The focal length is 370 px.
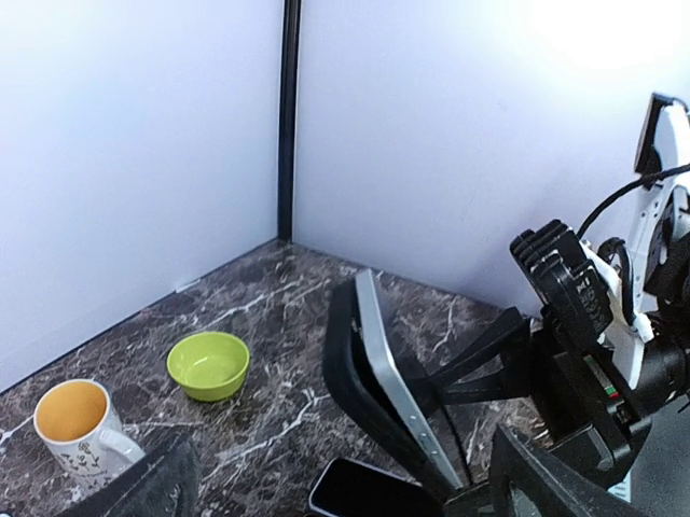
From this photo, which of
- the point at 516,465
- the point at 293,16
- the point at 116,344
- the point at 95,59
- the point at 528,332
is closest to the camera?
the point at 516,465

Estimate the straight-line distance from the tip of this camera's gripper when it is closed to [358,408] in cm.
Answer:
3.2

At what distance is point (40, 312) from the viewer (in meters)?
0.459

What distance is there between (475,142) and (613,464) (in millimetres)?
683

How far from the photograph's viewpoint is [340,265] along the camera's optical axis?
0.835m

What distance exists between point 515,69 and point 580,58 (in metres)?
0.133

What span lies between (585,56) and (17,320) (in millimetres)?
1072

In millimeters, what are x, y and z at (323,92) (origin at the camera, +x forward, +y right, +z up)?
(815, -30, 398)

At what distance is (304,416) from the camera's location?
45.2cm

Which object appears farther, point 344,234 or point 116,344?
point 344,234

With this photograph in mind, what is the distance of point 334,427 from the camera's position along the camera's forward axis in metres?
0.439

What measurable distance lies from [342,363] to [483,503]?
0.338ft

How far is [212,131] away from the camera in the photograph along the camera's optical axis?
0.701m

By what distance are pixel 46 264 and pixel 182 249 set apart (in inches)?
11.64

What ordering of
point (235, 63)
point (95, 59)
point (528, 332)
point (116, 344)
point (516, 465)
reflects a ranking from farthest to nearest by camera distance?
point (235, 63) > point (116, 344) > point (95, 59) > point (528, 332) > point (516, 465)

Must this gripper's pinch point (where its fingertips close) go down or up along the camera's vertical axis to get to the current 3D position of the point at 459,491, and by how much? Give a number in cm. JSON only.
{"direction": "down", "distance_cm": 4.9}

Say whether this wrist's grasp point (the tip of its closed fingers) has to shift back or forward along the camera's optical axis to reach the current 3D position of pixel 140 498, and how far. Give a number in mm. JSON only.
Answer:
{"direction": "back", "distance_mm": 31}

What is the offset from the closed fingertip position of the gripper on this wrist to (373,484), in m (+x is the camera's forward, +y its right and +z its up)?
(0.260, 0.038, -0.190)

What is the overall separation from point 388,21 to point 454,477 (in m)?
0.811

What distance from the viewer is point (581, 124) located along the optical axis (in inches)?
22.00

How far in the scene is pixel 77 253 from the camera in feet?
1.658

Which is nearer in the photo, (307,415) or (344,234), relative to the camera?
(307,415)

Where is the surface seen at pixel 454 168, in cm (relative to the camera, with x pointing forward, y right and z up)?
(72.7, 24.5, 19.0)

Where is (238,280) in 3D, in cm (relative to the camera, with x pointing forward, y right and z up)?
(74.8, -20.2, -4.2)

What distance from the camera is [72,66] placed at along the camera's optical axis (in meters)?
0.404

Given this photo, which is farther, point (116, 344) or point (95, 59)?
point (116, 344)

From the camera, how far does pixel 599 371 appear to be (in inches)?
5.45
